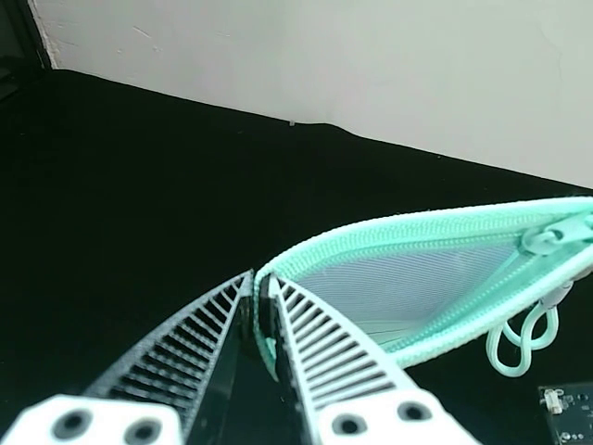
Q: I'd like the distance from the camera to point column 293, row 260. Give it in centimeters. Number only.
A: 15.8
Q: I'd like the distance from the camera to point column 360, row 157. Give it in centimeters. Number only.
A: 48.0
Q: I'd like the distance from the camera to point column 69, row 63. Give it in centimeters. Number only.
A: 53.4
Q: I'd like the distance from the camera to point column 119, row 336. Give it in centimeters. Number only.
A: 32.2
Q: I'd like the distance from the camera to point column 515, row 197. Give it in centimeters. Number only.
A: 44.7
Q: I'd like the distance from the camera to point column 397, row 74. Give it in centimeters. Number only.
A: 42.4
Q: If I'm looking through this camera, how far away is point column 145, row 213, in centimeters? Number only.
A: 41.3
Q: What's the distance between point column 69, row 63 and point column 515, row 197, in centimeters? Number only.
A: 55.7
